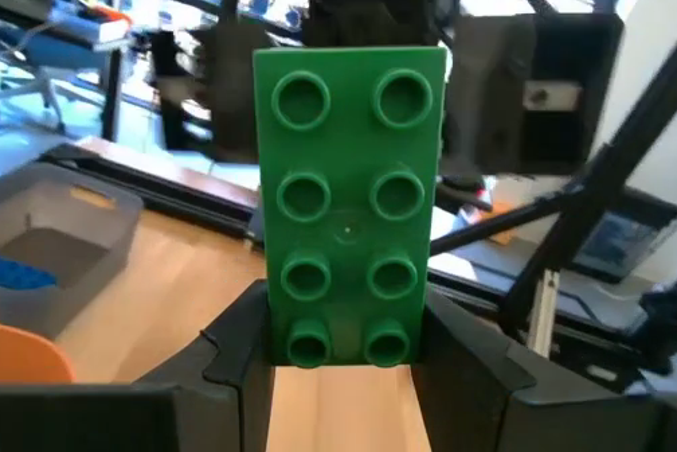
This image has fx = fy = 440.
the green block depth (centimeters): 8
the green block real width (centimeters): 3
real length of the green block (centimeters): 6
